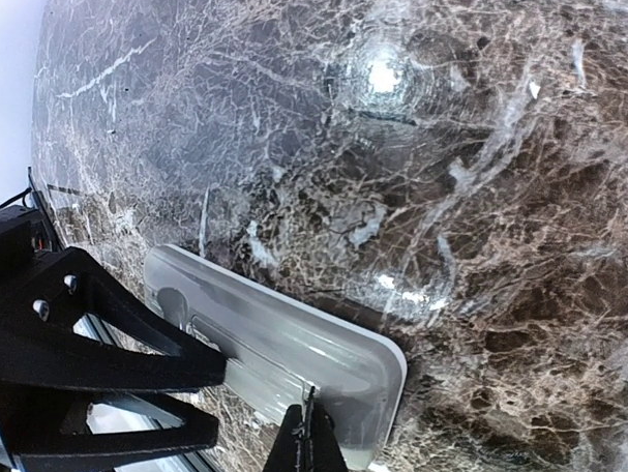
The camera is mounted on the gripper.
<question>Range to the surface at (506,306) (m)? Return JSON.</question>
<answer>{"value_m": 0.078}</answer>
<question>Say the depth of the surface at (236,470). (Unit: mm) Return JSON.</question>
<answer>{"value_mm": 181}</answer>
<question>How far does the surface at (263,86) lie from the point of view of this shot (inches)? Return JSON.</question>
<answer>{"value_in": 4.5}</answer>
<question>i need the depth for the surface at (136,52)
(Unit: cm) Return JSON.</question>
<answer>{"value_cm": 17.3}</answer>
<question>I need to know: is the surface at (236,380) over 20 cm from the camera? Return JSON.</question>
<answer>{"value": false}</answer>
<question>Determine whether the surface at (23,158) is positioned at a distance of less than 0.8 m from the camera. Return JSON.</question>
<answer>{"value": true}</answer>
